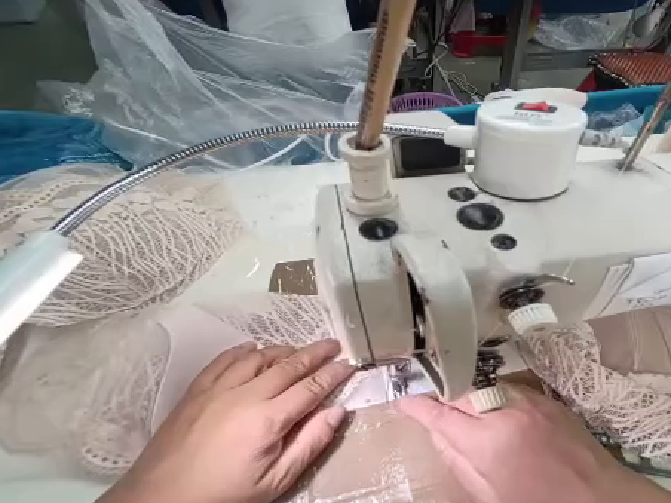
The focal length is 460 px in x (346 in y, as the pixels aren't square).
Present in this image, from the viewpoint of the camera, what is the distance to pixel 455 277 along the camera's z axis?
0.112 m

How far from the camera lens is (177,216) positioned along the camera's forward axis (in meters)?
0.453

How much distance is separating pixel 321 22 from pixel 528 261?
1.064m

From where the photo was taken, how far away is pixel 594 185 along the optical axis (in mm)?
167

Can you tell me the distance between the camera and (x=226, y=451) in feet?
0.912

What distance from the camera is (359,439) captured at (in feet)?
1.032

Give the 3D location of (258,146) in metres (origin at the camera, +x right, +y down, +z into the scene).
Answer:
(-0.075, -0.144, 0.506)

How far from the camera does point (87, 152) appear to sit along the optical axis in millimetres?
536

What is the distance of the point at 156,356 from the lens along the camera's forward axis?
0.338 meters

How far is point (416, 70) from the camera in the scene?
181.8 cm

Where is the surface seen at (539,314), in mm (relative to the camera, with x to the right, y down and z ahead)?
(63, 27, 138)

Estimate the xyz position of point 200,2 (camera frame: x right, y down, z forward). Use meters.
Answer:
(-0.397, -0.999, 1.474)

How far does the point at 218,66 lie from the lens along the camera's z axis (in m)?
0.548
